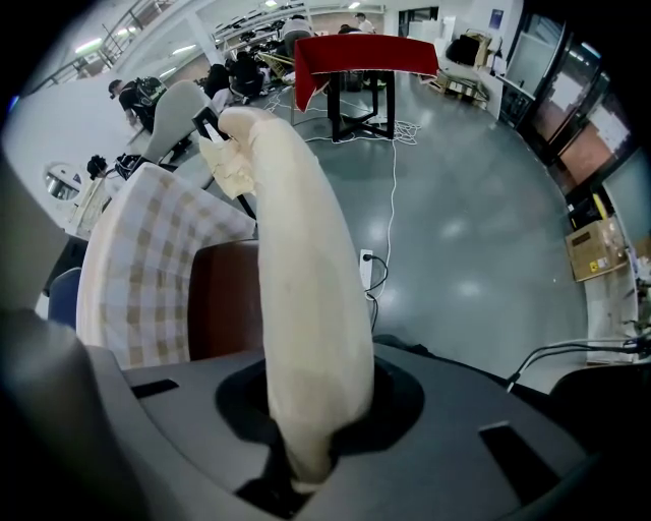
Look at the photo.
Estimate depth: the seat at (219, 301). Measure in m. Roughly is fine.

0.33 metres

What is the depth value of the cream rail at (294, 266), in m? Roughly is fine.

0.06 metres

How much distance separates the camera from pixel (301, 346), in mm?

61 millimetres

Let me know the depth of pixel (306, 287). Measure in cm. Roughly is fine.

6 centimetres

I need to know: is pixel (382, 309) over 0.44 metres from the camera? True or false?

true

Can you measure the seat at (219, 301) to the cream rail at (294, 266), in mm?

362 millimetres

